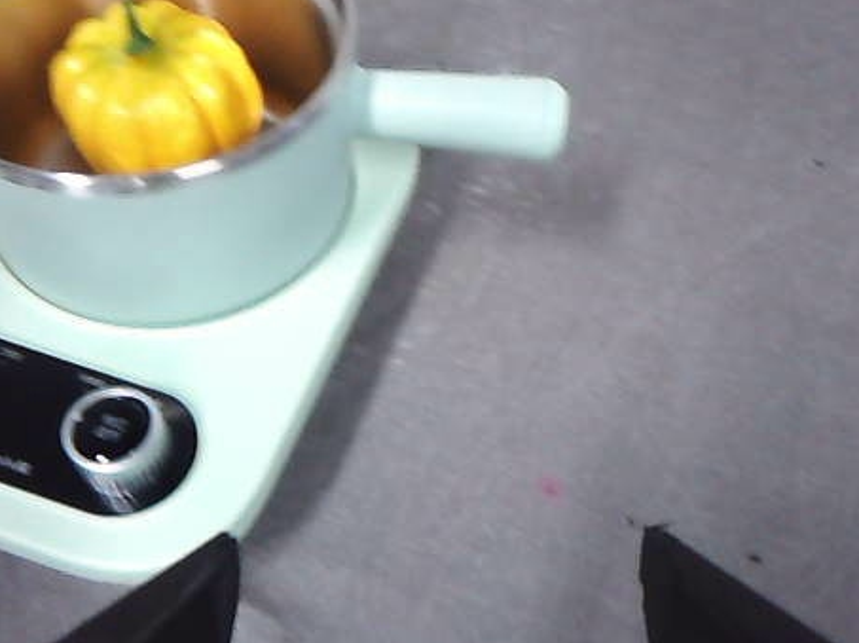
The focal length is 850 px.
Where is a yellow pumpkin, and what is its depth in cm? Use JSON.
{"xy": [154, 84], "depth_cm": 33.4}
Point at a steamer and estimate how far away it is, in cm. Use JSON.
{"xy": [194, 215], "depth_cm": 28.8}
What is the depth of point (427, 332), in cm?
40.9
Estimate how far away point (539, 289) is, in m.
0.427
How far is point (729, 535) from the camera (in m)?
0.368
